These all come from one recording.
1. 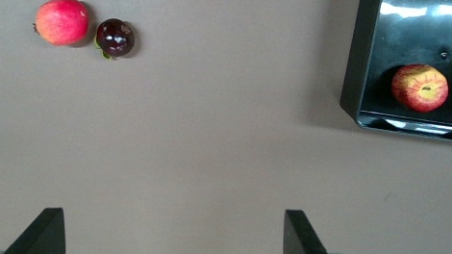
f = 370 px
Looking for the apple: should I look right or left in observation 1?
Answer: right
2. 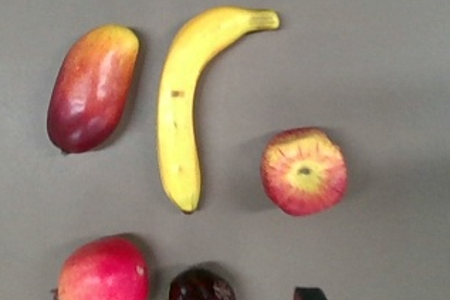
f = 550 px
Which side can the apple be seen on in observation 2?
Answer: right
